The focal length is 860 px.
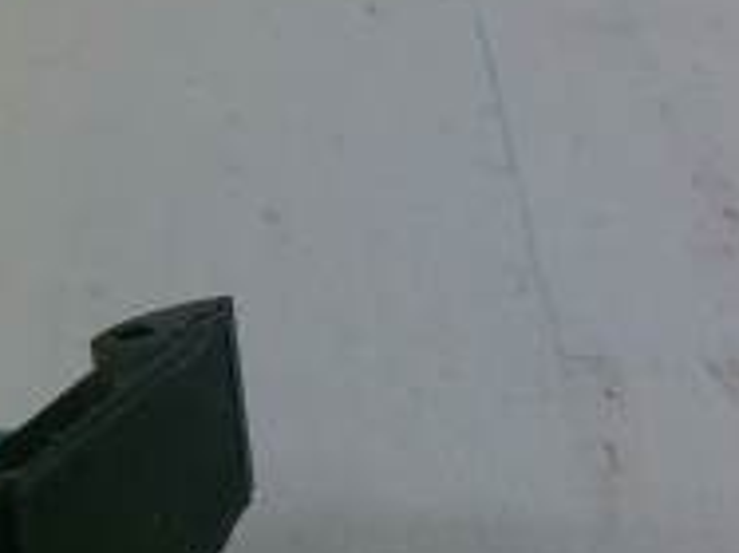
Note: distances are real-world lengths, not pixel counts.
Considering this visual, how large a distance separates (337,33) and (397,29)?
18 mm

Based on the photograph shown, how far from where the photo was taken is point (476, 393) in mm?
181

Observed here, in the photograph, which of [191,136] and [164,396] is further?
[191,136]

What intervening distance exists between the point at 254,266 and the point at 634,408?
0.089m

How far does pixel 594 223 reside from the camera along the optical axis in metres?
0.217

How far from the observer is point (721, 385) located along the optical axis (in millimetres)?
188

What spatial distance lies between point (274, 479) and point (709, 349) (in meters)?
0.104

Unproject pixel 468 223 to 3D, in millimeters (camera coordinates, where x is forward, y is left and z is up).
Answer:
(212, -25, 13)

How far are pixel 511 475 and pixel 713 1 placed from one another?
21.4 centimetres

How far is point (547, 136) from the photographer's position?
23.6 centimetres

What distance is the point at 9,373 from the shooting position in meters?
0.175

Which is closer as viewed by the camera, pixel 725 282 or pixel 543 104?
pixel 725 282

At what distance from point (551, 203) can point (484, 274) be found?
3.3cm

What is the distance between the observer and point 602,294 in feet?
0.661

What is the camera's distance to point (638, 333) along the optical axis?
0.195 m

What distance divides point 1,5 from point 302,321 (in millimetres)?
123

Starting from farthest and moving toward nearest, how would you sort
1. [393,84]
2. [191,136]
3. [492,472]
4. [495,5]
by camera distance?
[495,5], [393,84], [191,136], [492,472]

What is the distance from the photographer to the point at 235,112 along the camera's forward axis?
22.7cm

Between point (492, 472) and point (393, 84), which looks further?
point (393, 84)

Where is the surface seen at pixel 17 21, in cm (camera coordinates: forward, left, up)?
(23.9, 8.6, 6.4)

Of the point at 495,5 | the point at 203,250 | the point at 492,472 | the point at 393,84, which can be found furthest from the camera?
the point at 495,5

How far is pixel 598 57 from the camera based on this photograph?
26.5cm

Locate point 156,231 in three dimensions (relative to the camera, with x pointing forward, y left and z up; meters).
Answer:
(0.200, 0.045, 0.010)
